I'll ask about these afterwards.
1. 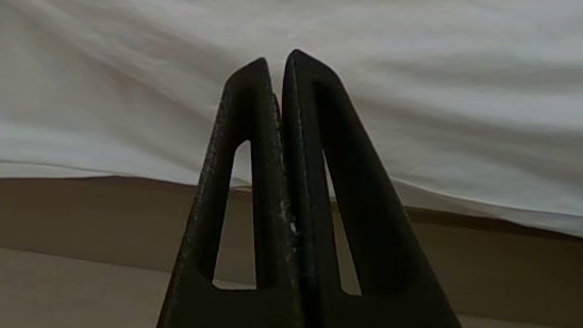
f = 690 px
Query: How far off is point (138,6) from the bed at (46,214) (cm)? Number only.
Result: 51.8
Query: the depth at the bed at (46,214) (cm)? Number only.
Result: 91.3
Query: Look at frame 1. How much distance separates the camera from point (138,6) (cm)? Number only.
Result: 48.2
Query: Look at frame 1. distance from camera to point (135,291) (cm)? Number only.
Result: 95.8
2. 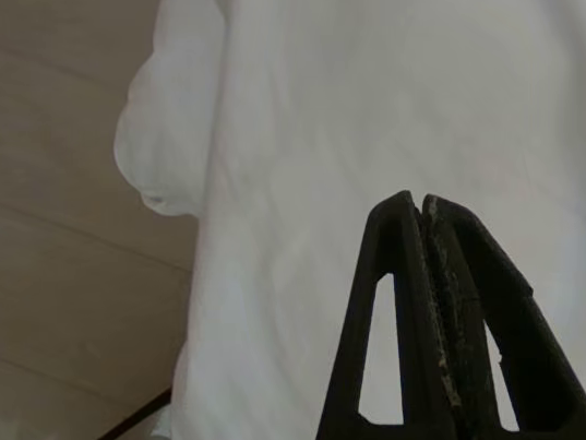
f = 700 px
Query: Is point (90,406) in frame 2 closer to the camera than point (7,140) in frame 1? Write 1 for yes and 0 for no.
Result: 0
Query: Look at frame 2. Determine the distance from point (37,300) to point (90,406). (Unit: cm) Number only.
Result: 16.2
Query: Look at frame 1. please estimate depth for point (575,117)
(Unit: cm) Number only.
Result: 46.8
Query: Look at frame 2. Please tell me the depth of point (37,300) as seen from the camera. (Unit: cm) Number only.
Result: 101.6
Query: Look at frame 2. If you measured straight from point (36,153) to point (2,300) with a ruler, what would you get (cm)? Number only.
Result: 20.7
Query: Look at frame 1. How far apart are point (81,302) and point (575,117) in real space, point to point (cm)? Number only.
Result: 70.5
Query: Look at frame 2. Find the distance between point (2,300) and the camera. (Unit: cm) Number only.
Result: 102.4
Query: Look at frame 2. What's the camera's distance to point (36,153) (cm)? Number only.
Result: 101.9
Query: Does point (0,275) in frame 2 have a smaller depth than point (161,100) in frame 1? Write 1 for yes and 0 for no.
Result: 0
